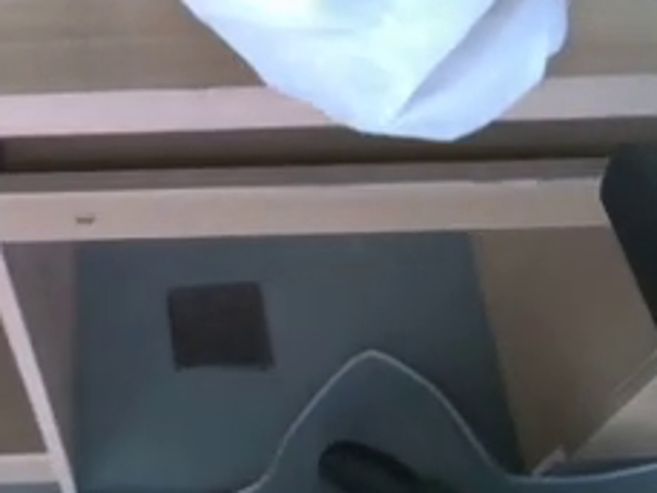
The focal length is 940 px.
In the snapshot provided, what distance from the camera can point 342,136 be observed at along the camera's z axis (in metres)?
0.516

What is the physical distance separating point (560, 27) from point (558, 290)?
0.585 metres

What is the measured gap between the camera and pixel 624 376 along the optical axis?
2.837ft

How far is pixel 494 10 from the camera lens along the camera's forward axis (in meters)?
0.420

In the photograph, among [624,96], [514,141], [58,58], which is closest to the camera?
[58,58]

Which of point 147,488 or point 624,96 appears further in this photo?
point 147,488

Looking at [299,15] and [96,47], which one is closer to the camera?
[299,15]

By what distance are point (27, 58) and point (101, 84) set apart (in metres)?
0.038

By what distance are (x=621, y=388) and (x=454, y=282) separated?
0.356 meters

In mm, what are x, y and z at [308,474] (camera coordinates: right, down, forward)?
(-26, 252, 1059)

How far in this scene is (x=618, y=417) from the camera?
913 millimetres

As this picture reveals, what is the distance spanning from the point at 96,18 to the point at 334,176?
15.8cm

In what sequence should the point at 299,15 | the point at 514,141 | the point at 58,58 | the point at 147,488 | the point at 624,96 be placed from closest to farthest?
the point at 299,15 → the point at 58,58 → the point at 624,96 → the point at 514,141 → the point at 147,488

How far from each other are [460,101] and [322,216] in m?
0.160

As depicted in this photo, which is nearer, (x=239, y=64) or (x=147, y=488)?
(x=239, y=64)

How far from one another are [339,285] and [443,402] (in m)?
0.182

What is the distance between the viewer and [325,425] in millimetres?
1089

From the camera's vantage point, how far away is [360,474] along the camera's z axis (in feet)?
3.449

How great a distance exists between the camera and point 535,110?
454 mm

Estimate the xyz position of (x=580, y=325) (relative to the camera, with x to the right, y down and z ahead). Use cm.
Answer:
(22.8, 7.4, 94.0)

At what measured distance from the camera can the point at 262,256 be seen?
3.901 feet

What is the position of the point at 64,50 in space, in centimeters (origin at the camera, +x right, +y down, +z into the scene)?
(-11.9, -8.9, 41.2)

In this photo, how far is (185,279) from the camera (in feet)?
3.772
